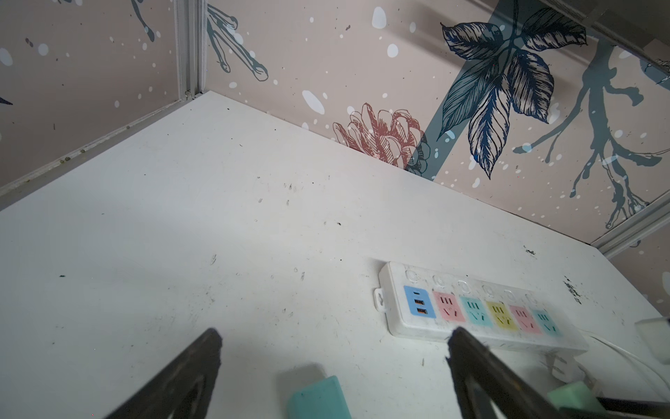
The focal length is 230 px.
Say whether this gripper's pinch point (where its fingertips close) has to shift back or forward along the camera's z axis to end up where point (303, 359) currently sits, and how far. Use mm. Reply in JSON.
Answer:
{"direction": "forward", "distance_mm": 123}

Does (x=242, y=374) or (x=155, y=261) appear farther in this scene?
(x=155, y=261)

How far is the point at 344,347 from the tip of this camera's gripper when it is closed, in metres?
0.17

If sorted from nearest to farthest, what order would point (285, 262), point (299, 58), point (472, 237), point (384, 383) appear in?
point (384, 383)
point (285, 262)
point (472, 237)
point (299, 58)

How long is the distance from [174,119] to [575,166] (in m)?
0.91

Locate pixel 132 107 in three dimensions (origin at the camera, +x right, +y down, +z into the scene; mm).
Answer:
(-361, -162, 422)

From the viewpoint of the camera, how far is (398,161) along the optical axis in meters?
0.63

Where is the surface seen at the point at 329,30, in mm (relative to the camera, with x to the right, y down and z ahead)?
(-8, -332, 482)

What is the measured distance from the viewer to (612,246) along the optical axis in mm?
688

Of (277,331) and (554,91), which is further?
(554,91)

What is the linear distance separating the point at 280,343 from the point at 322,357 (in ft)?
0.14

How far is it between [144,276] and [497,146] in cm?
72.2

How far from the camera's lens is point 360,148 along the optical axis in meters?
0.61

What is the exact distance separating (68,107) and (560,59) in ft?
2.81

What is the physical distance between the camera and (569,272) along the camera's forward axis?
52.3cm

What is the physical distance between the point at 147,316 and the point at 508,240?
25.26 inches

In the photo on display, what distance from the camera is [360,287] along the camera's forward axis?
0.30m

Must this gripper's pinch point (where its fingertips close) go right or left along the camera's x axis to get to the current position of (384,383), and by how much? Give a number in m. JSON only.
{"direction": "right", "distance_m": 0.050}

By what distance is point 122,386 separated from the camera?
0.543 feet

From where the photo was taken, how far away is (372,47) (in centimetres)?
49.4

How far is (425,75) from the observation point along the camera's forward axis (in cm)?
51.6

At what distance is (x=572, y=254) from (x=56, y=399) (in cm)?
90.4

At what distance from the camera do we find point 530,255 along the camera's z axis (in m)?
0.51

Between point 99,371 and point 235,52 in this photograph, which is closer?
point 99,371

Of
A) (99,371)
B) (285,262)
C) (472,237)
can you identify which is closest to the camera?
(99,371)

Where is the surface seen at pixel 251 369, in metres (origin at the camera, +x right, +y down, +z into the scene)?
(-0.069, 0.130, 0.198)

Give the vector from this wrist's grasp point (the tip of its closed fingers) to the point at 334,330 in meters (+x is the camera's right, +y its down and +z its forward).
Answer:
(0.002, 0.073, 0.153)
